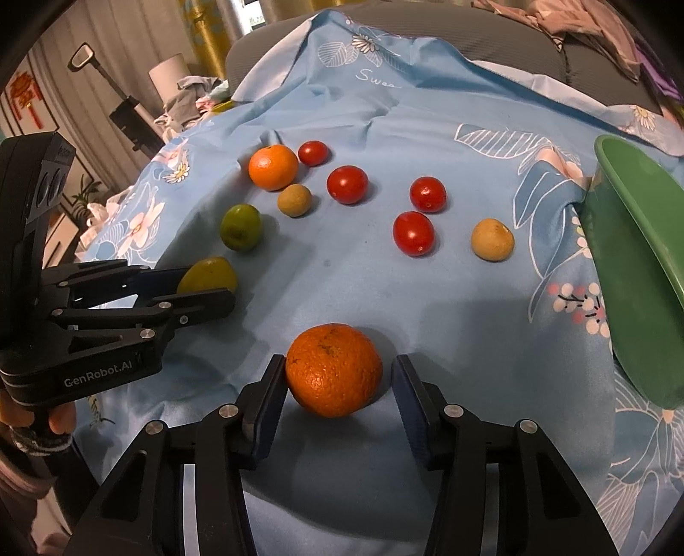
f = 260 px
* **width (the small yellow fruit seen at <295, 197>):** 0.026 m
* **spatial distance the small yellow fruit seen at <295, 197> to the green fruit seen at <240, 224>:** 0.045 m
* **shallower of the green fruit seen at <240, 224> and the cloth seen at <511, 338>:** the cloth
